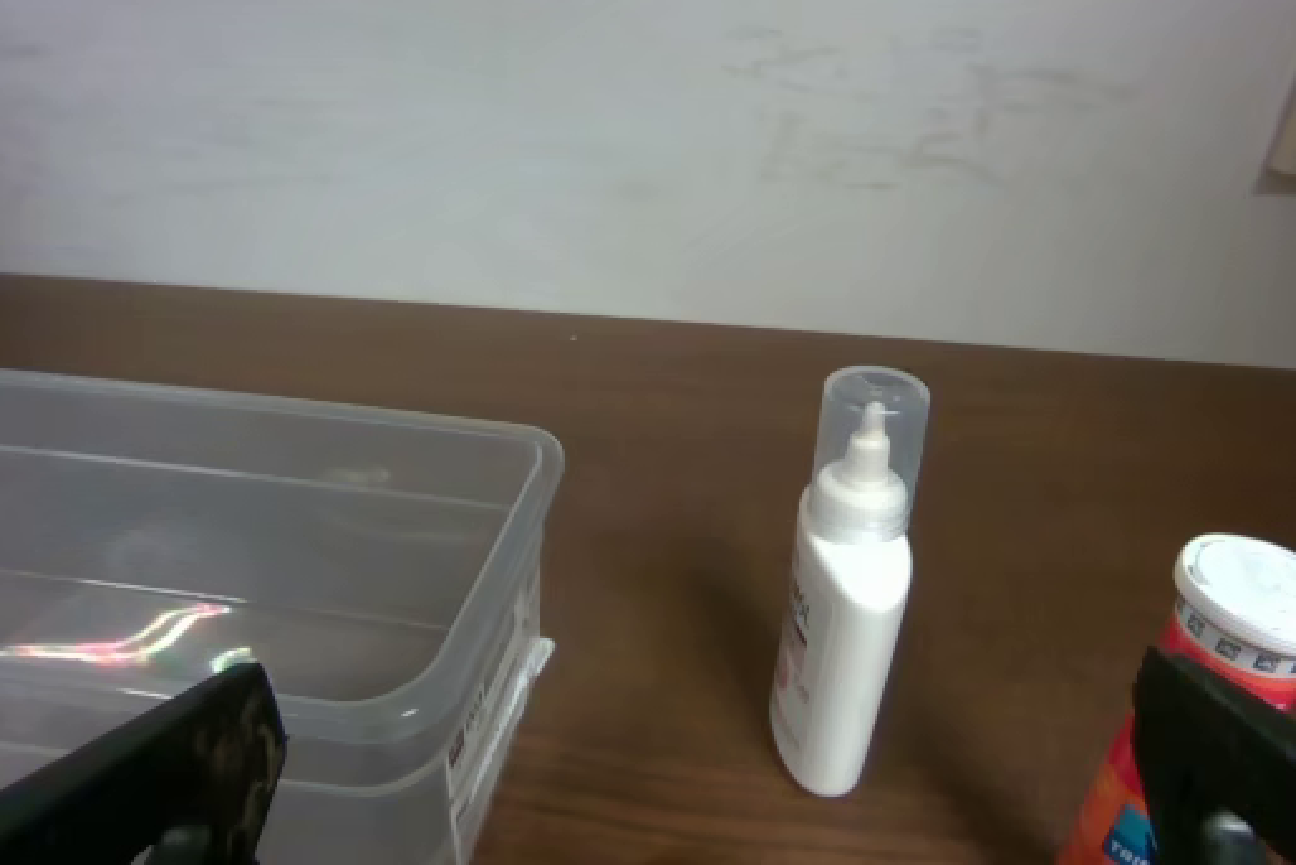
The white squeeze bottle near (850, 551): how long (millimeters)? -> About 145 millimeters.
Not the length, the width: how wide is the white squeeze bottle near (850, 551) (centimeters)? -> 3.4 centimeters wide.
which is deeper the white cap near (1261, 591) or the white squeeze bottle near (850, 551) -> The white squeeze bottle, I'd say.
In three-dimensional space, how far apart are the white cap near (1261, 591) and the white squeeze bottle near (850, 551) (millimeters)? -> It comes to 98 millimeters.
